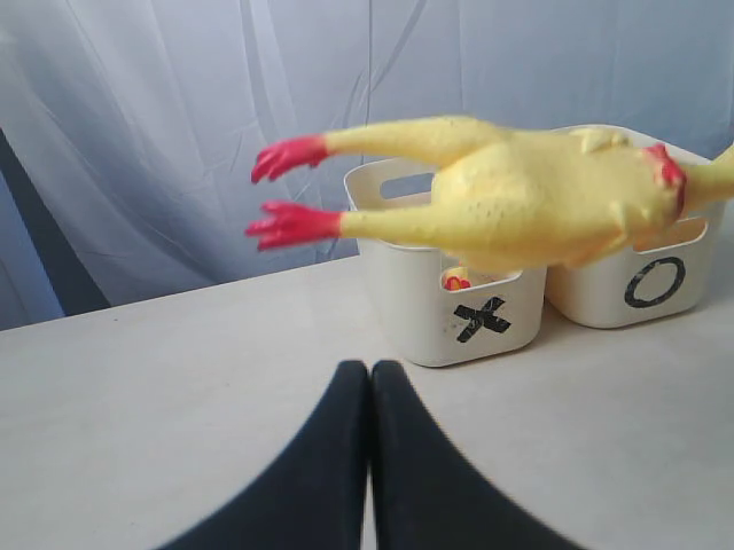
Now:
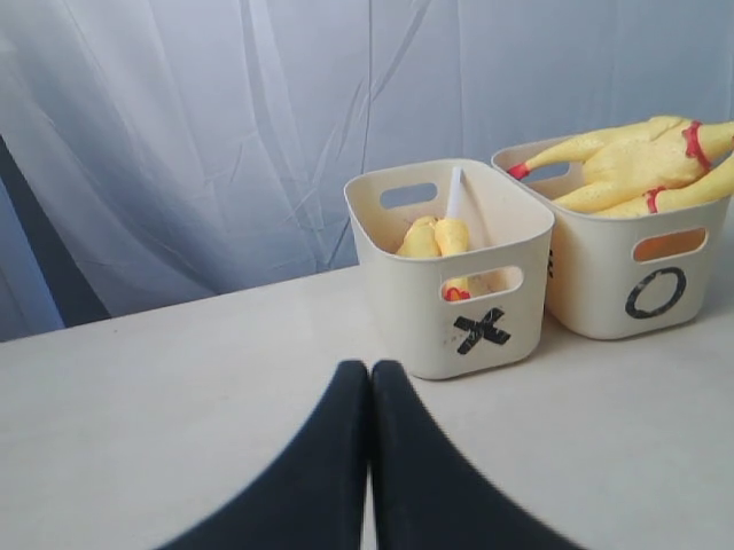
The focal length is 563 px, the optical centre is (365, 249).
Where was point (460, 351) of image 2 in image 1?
[460, 339]
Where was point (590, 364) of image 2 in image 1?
[589, 353]
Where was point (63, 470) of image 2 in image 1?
[66, 458]
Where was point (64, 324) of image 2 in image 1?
[64, 313]
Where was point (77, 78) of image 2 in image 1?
[76, 68]
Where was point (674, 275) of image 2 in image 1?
[673, 265]
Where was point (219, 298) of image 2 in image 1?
[220, 288]
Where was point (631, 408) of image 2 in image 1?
[629, 396]
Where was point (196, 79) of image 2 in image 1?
[195, 69]
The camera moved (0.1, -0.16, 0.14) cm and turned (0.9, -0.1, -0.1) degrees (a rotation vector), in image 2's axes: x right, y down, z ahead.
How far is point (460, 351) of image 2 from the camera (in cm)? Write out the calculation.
Match in image 1: (460, 339)
Lens distortion: small
Without the rotation = (460, 339) rotated by (-0.9, 0.1, 0.1) degrees = (461, 348)
Disparity in y = 348 - 351 = -3 px, too small to triangulate
Depth by eye ≈ 54.2 cm
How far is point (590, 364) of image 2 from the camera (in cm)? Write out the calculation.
Match in image 1: (589, 353)
Lens distortion: small
Without the rotation = (589, 353) rotated by (-0.9, 0.1, 0.1) degrees = (591, 363)
Disparity in x = 591 - 590 = 1 px, too small to triangulate
Depth by eye ≈ 56.6 cm
